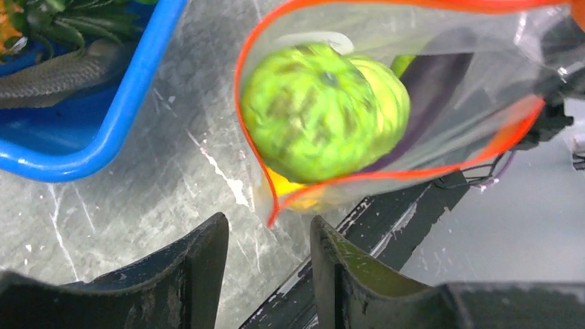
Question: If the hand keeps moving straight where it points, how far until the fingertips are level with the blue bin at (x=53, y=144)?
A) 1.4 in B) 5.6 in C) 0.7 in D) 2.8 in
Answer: B

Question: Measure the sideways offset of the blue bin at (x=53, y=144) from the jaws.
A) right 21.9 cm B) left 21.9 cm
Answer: B

